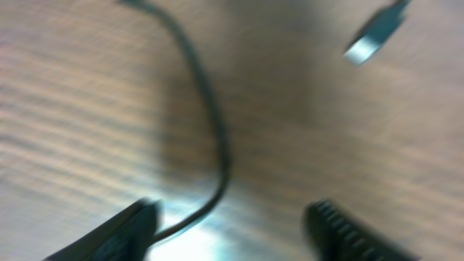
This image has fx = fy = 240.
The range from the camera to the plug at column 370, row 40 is 0.15 metres.
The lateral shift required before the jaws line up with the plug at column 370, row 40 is 0.09 metres right.
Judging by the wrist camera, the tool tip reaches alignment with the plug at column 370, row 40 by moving up.
